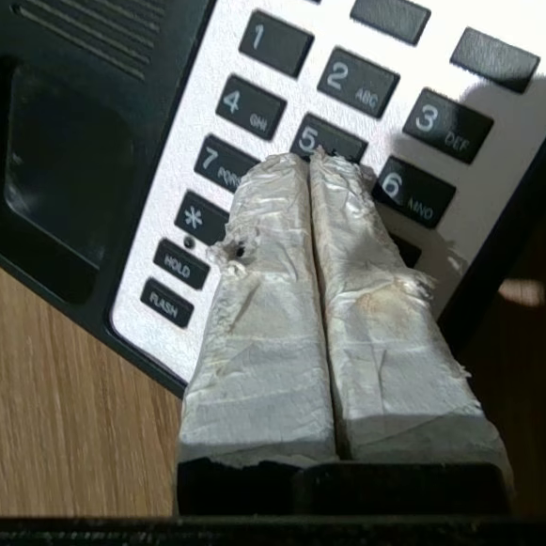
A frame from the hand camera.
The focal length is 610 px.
longest dimension the dark grey rectangular keys
Report lengths in metres.
Answer:
0.014
depth from camera for the dark grey rectangular keys
Report lengths in metres.
Answer:
0.119
